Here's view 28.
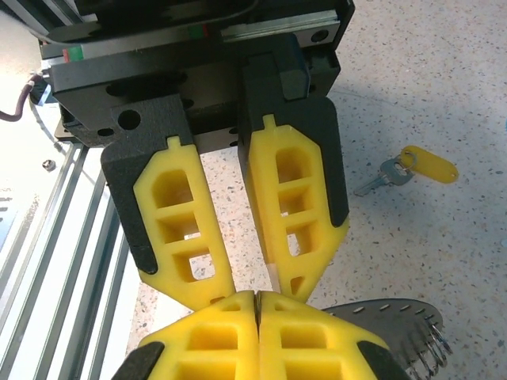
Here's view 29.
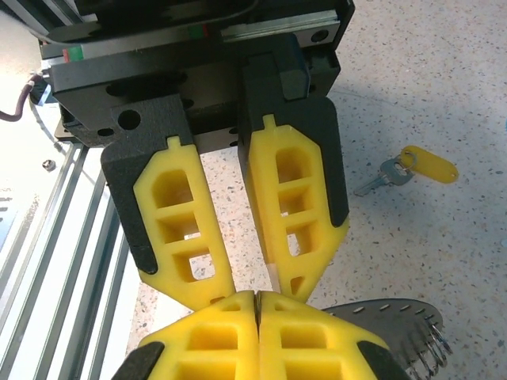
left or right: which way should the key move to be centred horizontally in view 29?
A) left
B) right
A
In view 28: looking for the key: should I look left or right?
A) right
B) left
A
